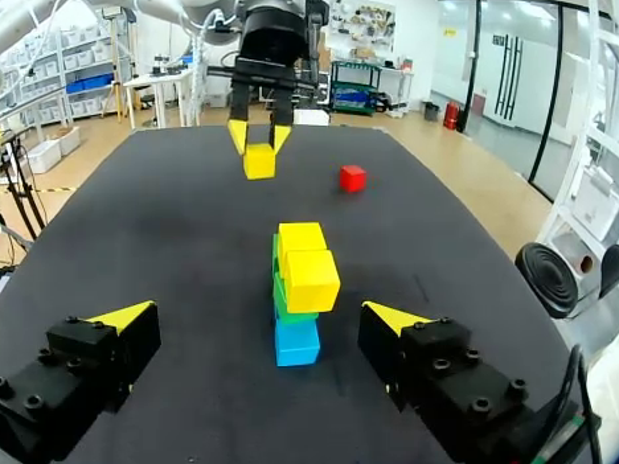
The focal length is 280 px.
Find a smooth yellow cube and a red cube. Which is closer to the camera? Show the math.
Smooth yellow cube: at (296, 237), depth ≈ 19.6 cm
Red cube: at (353, 177), depth ≈ 41.6 cm
Compare the depths: 19.6 < 41.6
Closer to the camera: smooth yellow cube
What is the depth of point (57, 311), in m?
0.214
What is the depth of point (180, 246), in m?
0.313
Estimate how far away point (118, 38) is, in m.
3.192
